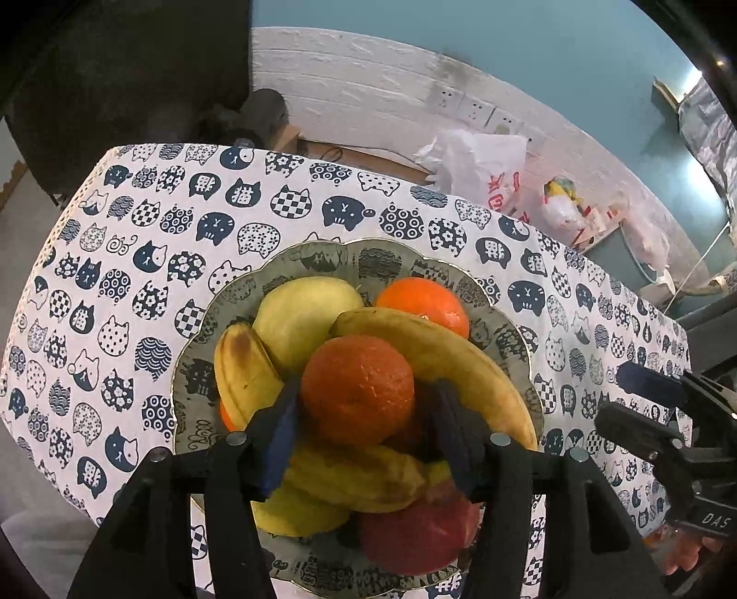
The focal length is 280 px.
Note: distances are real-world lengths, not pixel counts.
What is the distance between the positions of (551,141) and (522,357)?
0.738m

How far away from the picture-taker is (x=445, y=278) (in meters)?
0.201

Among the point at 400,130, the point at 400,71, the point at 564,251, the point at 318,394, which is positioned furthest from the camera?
the point at 400,130

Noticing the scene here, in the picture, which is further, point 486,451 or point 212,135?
point 212,135

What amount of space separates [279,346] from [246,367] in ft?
0.100

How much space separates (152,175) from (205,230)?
12.7 centimetres

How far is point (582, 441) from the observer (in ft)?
0.699

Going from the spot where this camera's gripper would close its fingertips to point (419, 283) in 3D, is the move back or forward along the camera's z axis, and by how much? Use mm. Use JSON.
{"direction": "forward", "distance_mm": 44}

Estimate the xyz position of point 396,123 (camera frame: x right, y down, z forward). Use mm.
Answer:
(83, -518, 655)

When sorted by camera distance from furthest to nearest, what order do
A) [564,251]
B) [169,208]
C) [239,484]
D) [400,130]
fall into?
[400,130] > [564,251] > [169,208] > [239,484]

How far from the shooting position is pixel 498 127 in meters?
0.579

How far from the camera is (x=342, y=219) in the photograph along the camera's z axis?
252 millimetres

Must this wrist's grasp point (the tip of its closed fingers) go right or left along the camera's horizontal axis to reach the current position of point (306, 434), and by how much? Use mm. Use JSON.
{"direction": "left", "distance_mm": 25}

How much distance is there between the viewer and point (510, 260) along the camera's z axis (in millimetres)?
256

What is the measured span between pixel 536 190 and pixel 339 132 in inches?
22.80

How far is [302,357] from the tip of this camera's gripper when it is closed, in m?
0.046

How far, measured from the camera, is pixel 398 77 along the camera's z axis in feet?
1.727

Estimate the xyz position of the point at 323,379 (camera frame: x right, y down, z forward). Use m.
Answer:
(-0.015, 0.024, 0.096)

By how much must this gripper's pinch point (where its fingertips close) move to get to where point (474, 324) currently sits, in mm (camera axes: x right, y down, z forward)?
(79, -25, 65)

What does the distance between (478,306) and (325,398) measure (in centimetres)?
14.2

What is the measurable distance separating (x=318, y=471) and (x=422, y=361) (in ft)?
0.219

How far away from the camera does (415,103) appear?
58.7 centimetres

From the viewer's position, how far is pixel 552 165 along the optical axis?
0.613 meters

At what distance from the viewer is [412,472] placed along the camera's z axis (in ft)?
0.365

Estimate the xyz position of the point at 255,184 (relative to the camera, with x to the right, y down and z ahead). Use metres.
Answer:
(-0.112, -0.127, 0.249)

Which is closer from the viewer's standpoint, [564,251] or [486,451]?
[486,451]

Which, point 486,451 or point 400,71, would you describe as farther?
point 400,71
